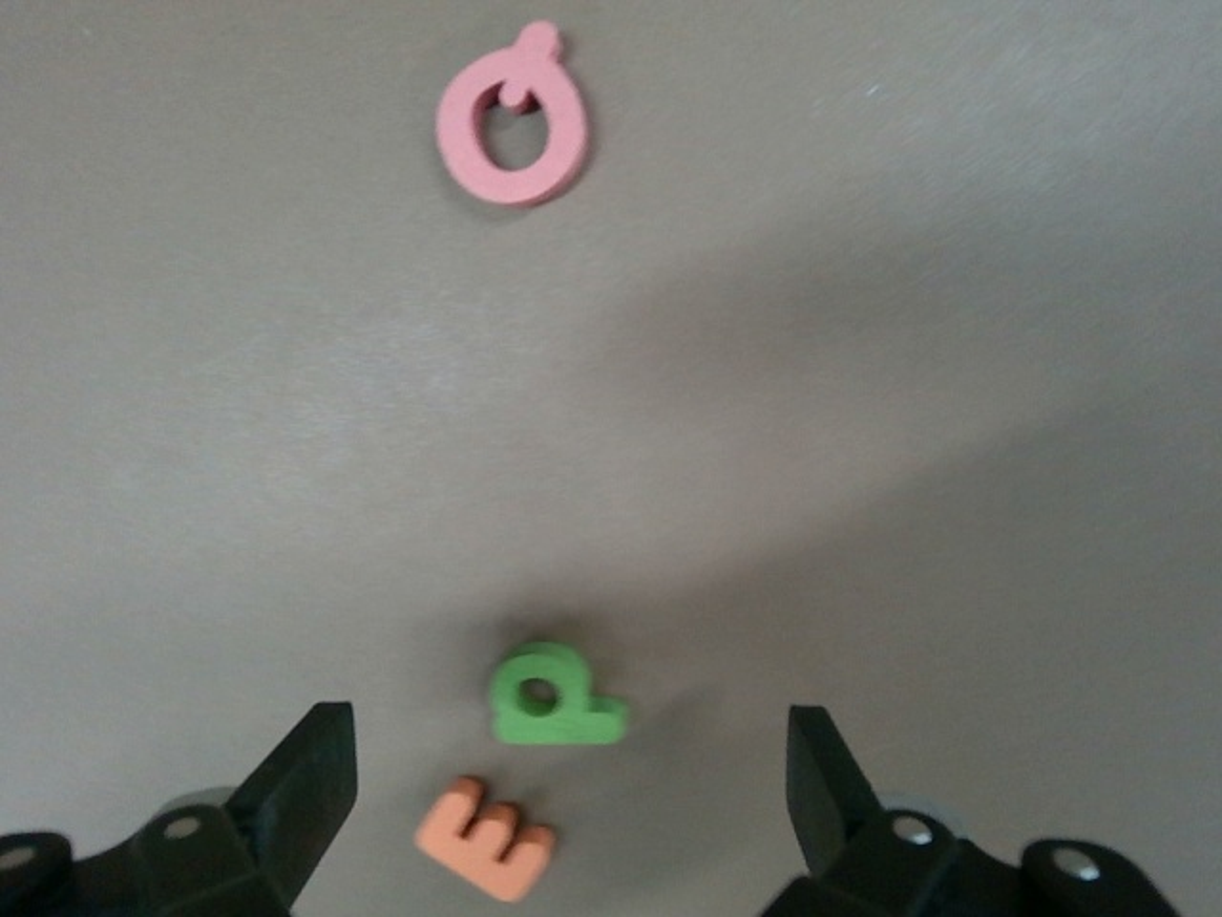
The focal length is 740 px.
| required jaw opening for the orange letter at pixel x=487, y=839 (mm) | 22 |
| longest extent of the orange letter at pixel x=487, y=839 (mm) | 33 |
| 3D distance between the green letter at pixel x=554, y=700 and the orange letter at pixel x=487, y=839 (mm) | 41 |
